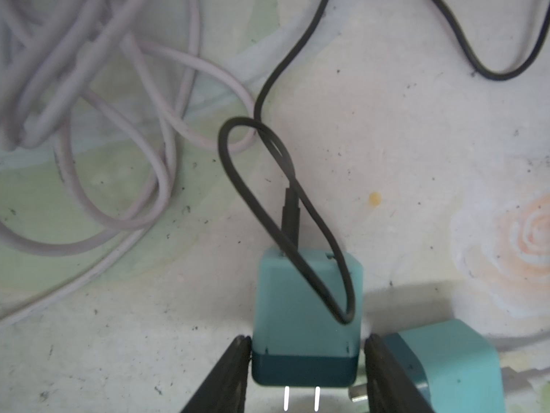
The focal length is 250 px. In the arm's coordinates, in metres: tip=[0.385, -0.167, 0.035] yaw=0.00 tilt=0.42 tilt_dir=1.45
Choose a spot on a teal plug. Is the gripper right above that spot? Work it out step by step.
Teal plug: at (304, 303)
Spot straight below the gripper: (306, 353)
Gap right in the image ~ 0.000 m
Gap up in the image ~ 0.020 m
Image right, in the arm's axes = (cos(yaw), sin(yaw)) = (cos(0.00), sin(0.00)) = (1.000, 0.000)
Image up, in the arm's axes = (-sin(yaw), cos(yaw)) = (0.000, 1.000)
Move = gap right * image right + gap up * image up = 0.000 * (1.000, 0.000) + 0.020 * (0.000, 1.000) = (0.000, 0.020) m
Target = tip + move = (0.385, -0.167) + (0.000, 0.020) = (0.385, -0.147) m
Distance to move = sqrt(0.000**2 + 0.020**2) = 0.02000 m
Lined up (within 0.02 m)? 0.02000 >= 0.02, so no
